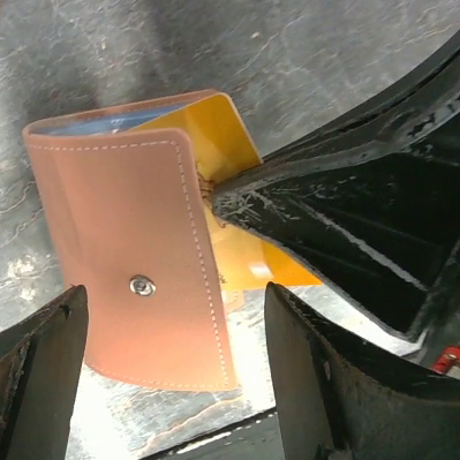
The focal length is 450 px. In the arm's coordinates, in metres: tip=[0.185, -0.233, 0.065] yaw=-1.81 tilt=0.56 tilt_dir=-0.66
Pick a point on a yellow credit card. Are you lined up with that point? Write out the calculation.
Yellow credit card: at (223, 158)
Spot straight below the gripper: (173, 297)
Offset right in the picture ≈ 0.021 m
Offset up in the picture ≈ 0.043 m
Picture right, in the arm's axes = (cos(yaw), sin(yaw)) = (cos(-1.81), sin(-1.81)) = (-0.237, -0.972)
Picture up, in the arm's axes = (-sin(yaw), cos(yaw)) = (0.972, -0.237)
Move = offset right * picture right + offset up * picture up = 0.021 * (-0.237, -0.972) + 0.043 * (0.972, -0.237) = (0.037, -0.031) m
Target = tip + move = (0.185, -0.233) + (0.037, -0.031) = (0.222, -0.264) m
Length of the move = sqrt(0.037^2 + (-0.031)^2) = 0.048 m
Lined up (within 0.02 m)? 0.048 >= 0.02, so no
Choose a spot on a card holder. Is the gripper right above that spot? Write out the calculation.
Card holder: at (137, 264)
Spot straight below the gripper: (173, 297)
Offset right in the picture ≈ -0.011 m
Offset up in the picture ≈ 0.011 m
Picture right, in the arm's axes = (cos(yaw), sin(yaw)) = (cos(-1.81), sin(-1.81)) = (-0.237, -0.972)
Picture up, in the arm's axes = (-sin(yaw), cos(yaw)) = (0.972, -0.237)
Move = offset right * picture right + offset up * picture up = -0.011 * (-0.237, -0.972) + 0.011 * (0.972, -0.237) = (0.013, 0.008) m
Target = tip + move = (0.185, -0.233) + (0.013, 0.008) = (0.198, -0.225) m
Length of the move = sqrt(0.013^2 + 0.008^2) = 0.015 m
Lined up (within 0.02 m)? 0.015 < 0.02, so yes
